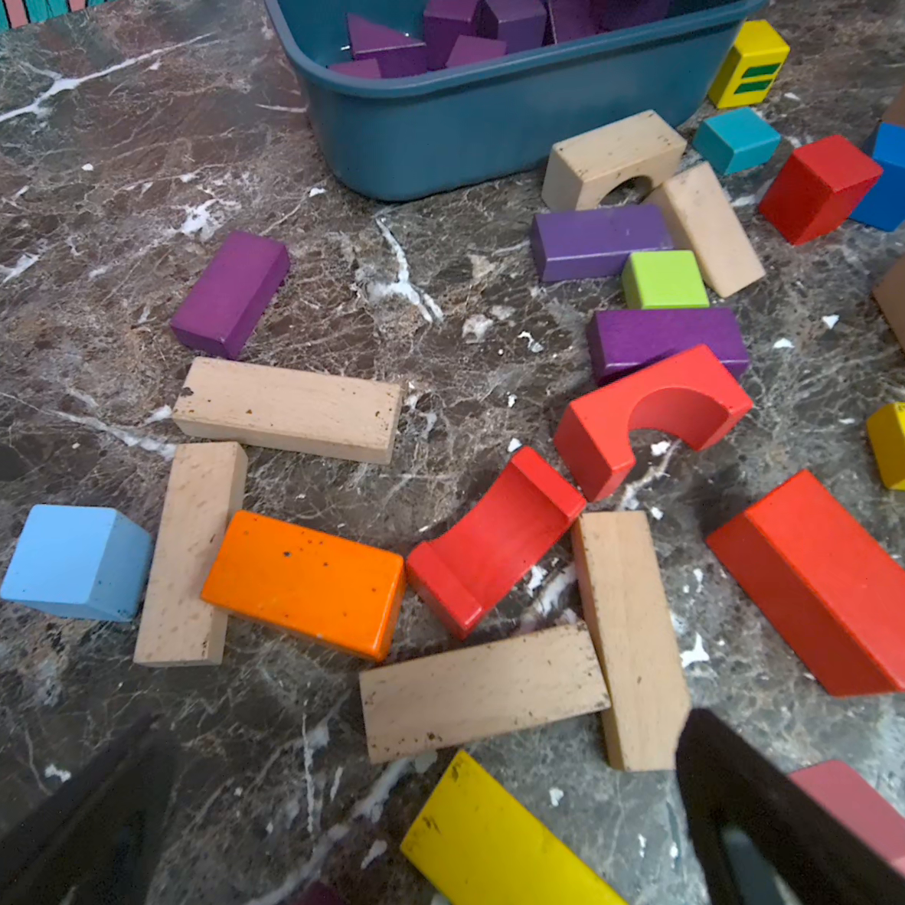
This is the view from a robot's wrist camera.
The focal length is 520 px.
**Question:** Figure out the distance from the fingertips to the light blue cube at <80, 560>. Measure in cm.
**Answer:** The light blue cube at <80, 560> sits 13.0 centimeters from the gripper's fingertips.

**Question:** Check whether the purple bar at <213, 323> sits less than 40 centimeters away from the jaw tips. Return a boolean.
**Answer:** True

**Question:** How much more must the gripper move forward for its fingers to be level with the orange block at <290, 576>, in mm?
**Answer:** For the fingertips to be even with the orange block at <290, 576>, the arm must advance 65 millimeters.

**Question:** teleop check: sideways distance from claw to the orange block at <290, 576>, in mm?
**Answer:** The left/right displacement of the orange block at <290, 576> relative to the tool tip is 42 millimeters left.

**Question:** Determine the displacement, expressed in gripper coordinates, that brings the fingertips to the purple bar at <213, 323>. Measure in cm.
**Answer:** In the end effector's own frame, reaching the purple bar at <213, 323> takes a move of 9.1 centimeters left, 3.0 centimeters up and 16.2 centimeters forward.

